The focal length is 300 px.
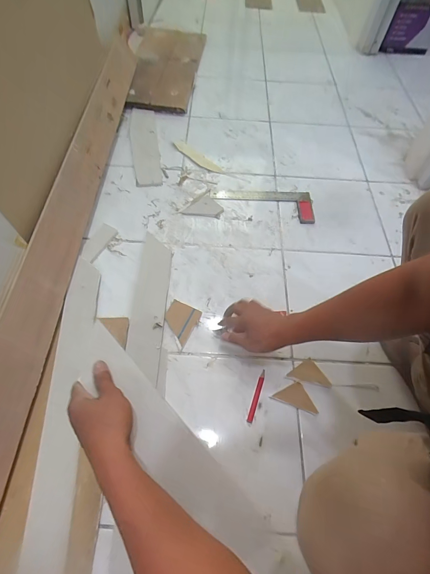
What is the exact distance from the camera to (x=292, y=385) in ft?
2.019

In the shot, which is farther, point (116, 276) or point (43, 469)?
point (116, 276)

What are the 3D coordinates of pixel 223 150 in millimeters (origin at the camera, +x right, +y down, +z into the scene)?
(31, -477, 1051)

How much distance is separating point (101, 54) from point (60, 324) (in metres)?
0.960

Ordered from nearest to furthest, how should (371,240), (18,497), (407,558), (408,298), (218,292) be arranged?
(407,558), (408,298), (18,497), (218,292), (371,240)

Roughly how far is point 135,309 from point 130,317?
25mm

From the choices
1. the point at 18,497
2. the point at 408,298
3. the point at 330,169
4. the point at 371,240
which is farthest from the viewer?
the point at 330,169

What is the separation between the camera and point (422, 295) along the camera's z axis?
355mm

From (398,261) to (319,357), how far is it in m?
0.366

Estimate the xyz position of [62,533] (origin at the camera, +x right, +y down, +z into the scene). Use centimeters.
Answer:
(-24.9, 40.2, 49.1)

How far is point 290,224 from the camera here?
836 mm

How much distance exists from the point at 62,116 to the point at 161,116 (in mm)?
518

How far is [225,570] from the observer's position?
11.06 inches

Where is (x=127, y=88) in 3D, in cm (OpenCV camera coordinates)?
(-29.8, -67.4, 101.7)

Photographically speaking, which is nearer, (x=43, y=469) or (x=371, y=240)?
(x=43, y=469)

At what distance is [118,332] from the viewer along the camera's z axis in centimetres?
64.2

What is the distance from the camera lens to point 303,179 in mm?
929

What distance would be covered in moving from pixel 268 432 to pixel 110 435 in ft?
1.137

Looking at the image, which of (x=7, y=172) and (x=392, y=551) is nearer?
(x=392, y=551)

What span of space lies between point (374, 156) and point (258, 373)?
84.7 cm

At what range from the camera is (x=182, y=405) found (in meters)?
0.591

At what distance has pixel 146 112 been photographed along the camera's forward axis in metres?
1.049

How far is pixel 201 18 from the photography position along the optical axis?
1.384 m
